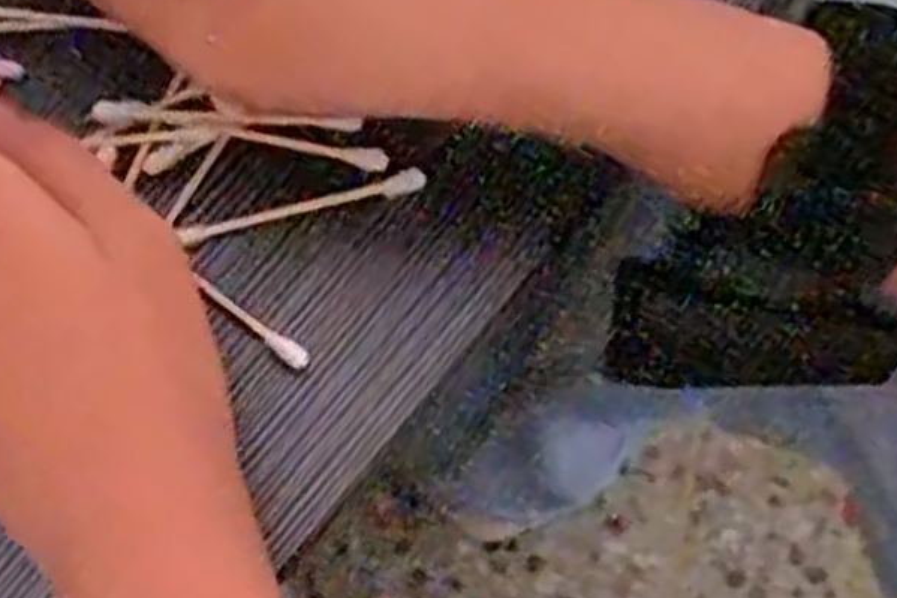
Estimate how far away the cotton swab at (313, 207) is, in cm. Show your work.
Edge pixels: (178, 239), (425, 177)
Real span ≈ 6.6 cm
Span in the image = √((425 − 178)² + (239 − 177)²) = 255 px
Focal length ≈ 1170 px
Distance from the camera = focal length × real span / span in the image = 1170 × 6.6 / 255 = 30.3 cm
